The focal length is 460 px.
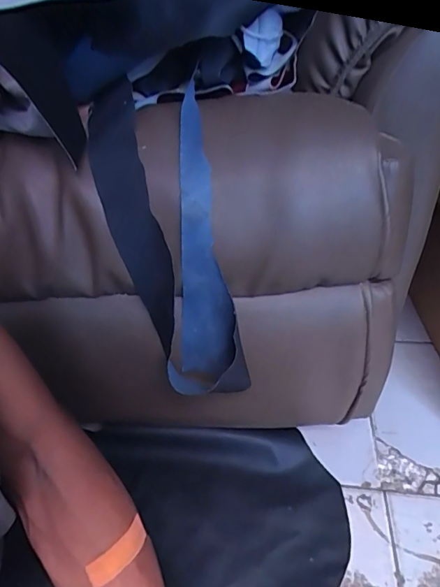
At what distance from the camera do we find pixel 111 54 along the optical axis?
0.45 metres

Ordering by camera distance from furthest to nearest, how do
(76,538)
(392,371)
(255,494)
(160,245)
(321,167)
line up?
1. (392,371)
2. (255,494)
3. (160,245)
4. (321,167)
5. (76,538)

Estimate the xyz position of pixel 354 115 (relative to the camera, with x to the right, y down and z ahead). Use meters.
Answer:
(0.143, -0.189, 0.492)

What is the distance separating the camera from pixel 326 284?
469 millimetres

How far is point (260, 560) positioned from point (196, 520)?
0.09m

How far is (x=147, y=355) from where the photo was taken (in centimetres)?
55.5

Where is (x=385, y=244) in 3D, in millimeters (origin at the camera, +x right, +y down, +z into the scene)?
(158, -46, 442)

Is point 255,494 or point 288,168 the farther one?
point 255,494

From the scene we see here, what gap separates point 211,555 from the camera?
54.0 cm

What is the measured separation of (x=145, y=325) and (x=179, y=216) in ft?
0.46

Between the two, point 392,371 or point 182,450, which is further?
point 392,371

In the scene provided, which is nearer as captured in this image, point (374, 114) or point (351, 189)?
point (351, 189)

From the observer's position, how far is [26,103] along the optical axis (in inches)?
18.14

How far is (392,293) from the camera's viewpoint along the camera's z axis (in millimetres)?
513

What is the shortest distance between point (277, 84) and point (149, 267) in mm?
245

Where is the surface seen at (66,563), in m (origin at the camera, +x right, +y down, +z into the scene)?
(-0.111, 0.196, 0.336)

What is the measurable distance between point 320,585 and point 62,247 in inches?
18.10

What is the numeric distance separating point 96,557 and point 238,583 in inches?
10.06

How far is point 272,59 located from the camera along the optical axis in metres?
0.50

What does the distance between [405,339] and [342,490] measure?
0.34 metres

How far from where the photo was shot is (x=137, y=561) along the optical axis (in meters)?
0.35

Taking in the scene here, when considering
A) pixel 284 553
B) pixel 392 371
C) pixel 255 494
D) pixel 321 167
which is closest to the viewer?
pixel 321 167

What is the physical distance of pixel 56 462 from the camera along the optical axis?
1.098 feet
